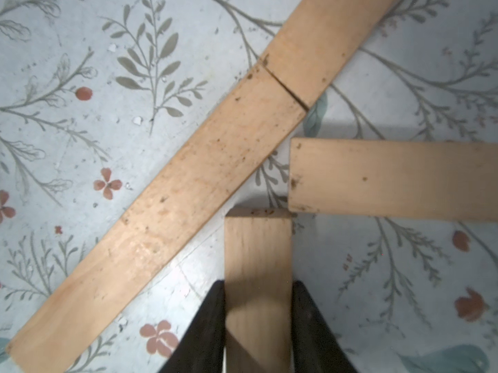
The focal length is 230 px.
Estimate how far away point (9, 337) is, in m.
0.112
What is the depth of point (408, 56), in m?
0.090
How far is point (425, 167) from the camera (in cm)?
7.8
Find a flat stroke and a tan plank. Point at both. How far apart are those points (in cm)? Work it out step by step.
Flat stroke: pixel (404, 182), depth ≈ 7.9 cm
Tan plank: pixel (256, 246), depth ≈ 8.3 cm
Gap across the image ≈ 5.5 cm
Depth gap = 8.3 - 7.9 = 0.4 cm
Total distance = √(gap across the image² + depth gap²) = √(5.5² + 0.4²) = 5.5 cm
